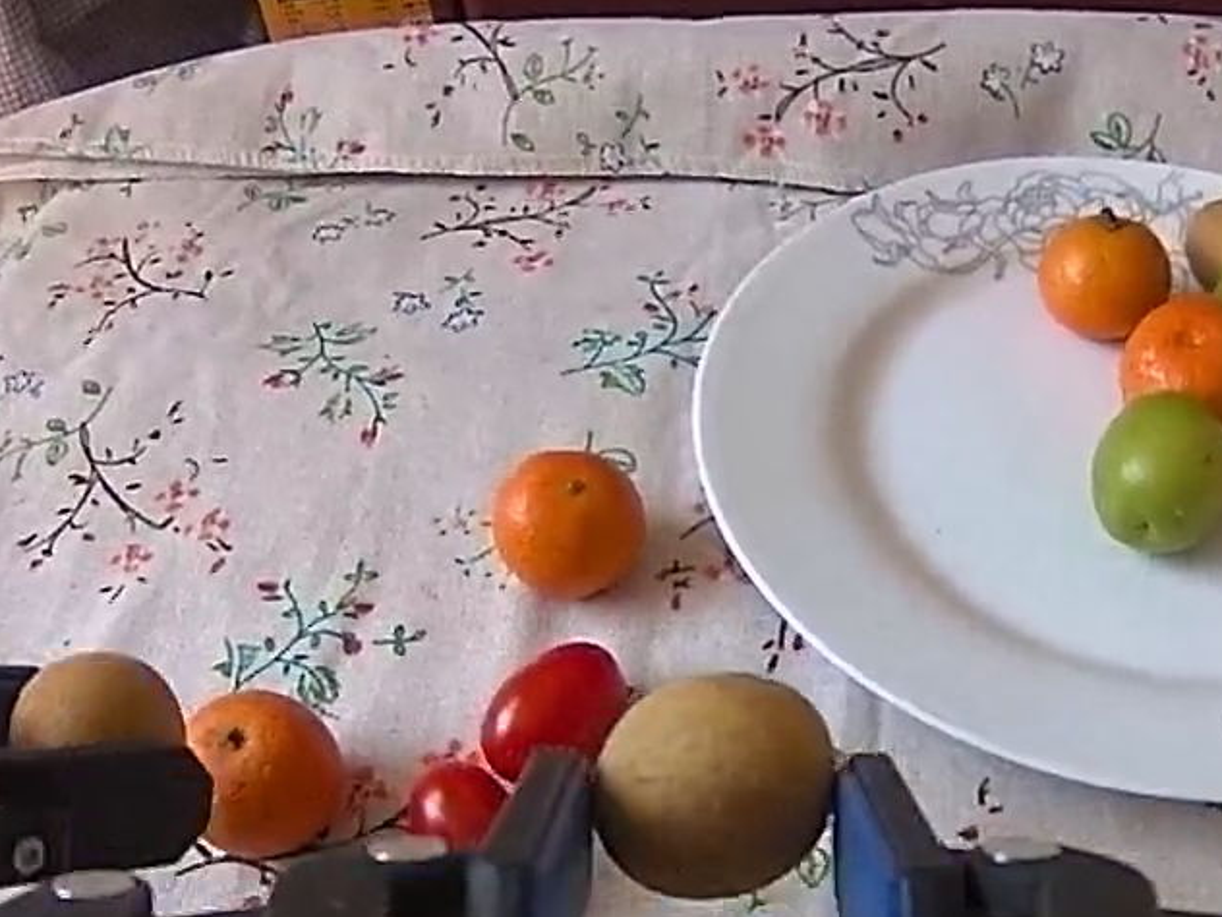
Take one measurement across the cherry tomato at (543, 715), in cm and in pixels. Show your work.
True size ~ 2.9 cm
Edges: (479, 748), (623, 676)
Size in the image = sqrt((623 - 479)**2 + (748 - 676)**2) = 161 px
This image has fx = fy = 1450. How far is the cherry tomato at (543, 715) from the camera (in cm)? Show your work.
Distance = focal length * true size / size in the image = 1450 * 2.9 / 161 = 26.1 cm
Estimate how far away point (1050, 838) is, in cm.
24.2
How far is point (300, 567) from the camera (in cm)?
30.8
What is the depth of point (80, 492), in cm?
33.3
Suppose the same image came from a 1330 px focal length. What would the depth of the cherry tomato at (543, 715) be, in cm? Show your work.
Distance = focal length * true size / size in the image = 1330 * 2.9 / 161 = 24.0 cm
